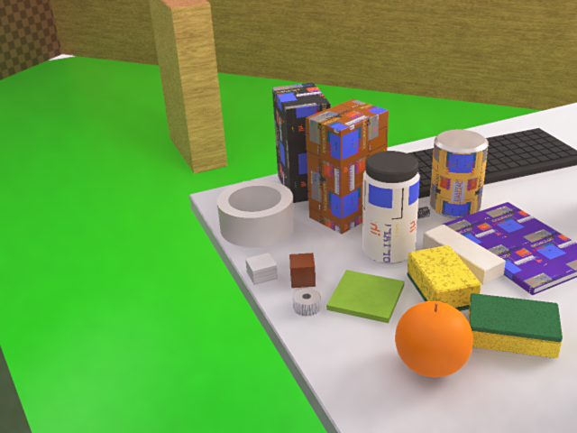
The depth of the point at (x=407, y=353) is 25.9 inches.
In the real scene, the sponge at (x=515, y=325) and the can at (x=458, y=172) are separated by 10.7 inches, point to point.
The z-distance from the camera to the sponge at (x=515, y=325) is 27.7 inches.
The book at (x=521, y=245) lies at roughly 34.1 inches from the camera.
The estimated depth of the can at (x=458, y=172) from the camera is 35.9 inches.
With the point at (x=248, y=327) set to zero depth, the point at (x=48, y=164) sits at 46.3 inches.
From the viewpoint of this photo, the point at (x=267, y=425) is 72.5 inches away.
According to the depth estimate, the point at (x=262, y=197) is 38.4 inches from the camera.
